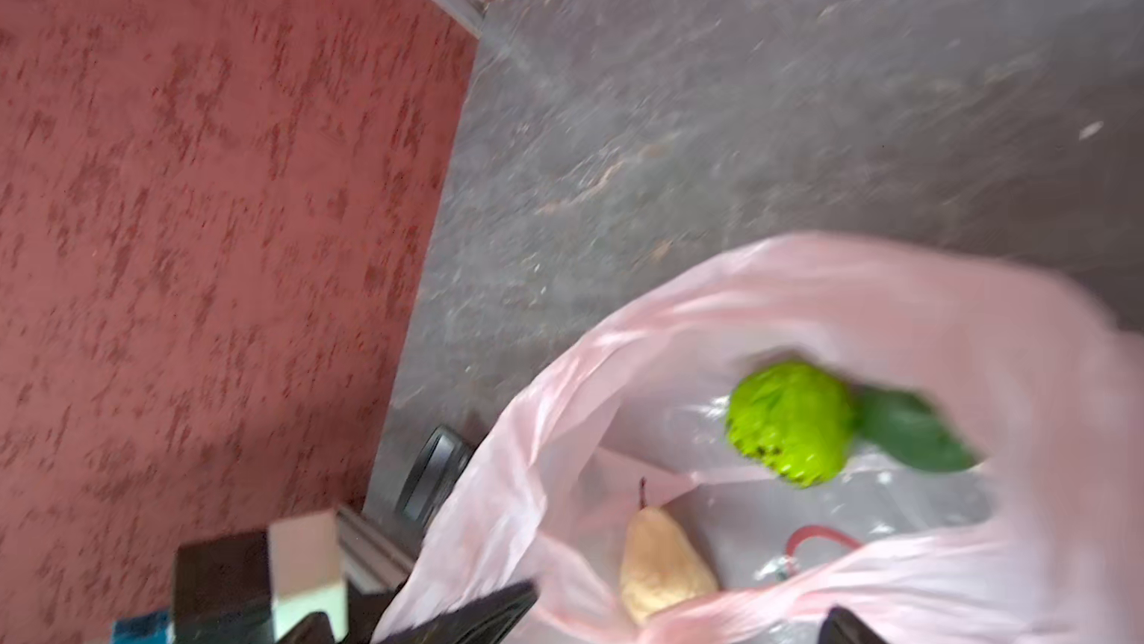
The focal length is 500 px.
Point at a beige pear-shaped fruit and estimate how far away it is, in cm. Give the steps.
Position in the image: (664, 576)
Endpoints: (620, 576), (691, 544)
Apparent size = sqrt((691 - 620)^2 + (576 - 544)^2) = 78 px
Real size: about 5.3 cm
Distance from the camera = focal length * real size / apparent size = 500 * 5.3 / 78 = 34.0 cm
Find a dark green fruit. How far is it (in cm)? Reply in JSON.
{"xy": [899, 420], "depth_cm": 26.3}
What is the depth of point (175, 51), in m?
0.54
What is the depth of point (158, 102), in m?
0.54
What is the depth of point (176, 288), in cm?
56.8
